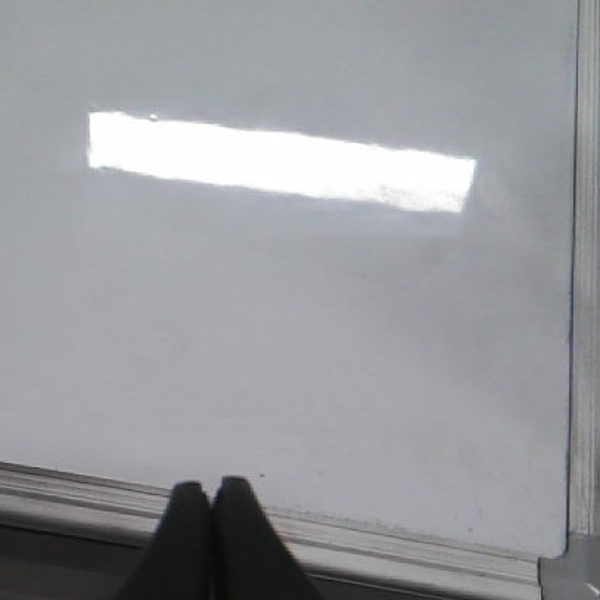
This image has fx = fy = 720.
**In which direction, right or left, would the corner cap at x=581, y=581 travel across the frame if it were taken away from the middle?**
right

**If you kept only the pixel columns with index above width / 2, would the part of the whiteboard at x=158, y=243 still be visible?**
no

